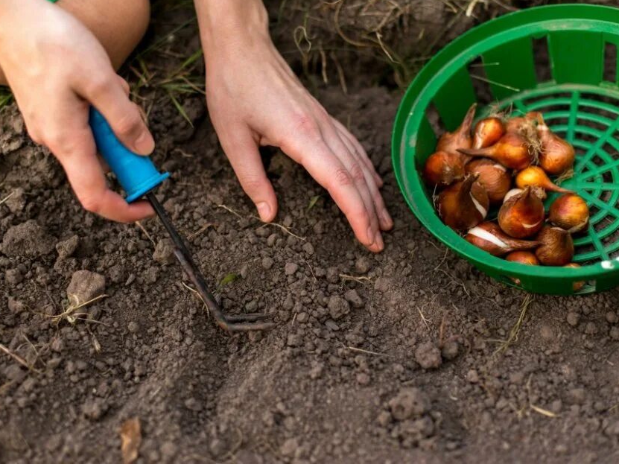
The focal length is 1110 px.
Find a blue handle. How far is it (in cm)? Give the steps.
Pixel: (124, 160)
Edge pixels: (90, 108), (149, 190)
Size in the image = sqrt((149 - 90)**2 + (190 - 108)**2) = 101 px
Real size ~ 6.6 cm
Distance from the camera = focal length * real size / size in the image = 1110 * 6.6 / 101 = 72.5 cm
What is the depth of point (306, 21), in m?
0.958
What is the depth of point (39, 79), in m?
0.691
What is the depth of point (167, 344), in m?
0.805
